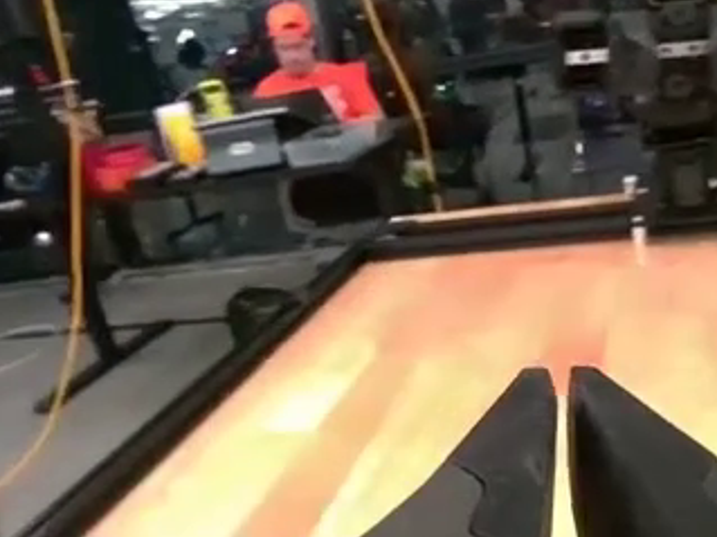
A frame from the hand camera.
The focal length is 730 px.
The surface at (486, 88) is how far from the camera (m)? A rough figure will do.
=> Somewhere near 3.56 meters.
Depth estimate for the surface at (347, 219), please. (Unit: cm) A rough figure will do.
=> It's about 296 centimeters away.
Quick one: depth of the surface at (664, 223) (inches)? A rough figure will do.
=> The surface at (664, 223) sits about 28 inches away.
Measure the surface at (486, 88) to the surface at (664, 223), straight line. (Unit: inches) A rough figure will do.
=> approx 118 inches
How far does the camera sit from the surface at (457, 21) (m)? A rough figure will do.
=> About 3.51 meters.
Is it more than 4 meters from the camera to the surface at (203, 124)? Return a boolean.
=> False
